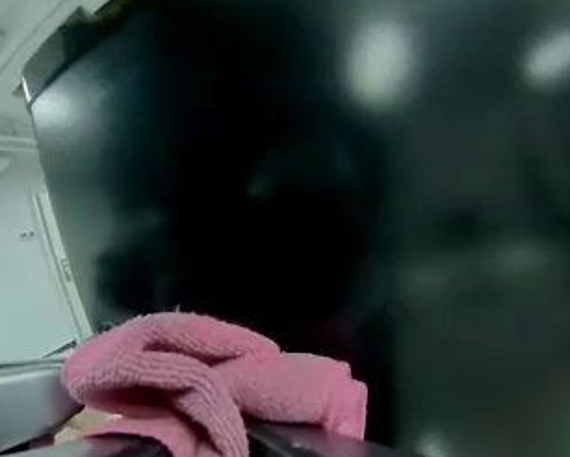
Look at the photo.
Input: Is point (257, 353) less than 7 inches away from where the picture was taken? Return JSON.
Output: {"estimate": true}
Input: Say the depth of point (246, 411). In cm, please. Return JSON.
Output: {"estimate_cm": 8.7}
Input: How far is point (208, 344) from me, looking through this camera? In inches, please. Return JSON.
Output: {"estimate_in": 3.5}
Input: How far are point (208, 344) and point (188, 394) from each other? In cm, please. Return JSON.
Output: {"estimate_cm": 1.9}
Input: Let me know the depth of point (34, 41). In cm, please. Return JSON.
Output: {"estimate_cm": 121.7}
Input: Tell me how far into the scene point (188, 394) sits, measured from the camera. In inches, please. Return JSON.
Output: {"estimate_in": 3.1}
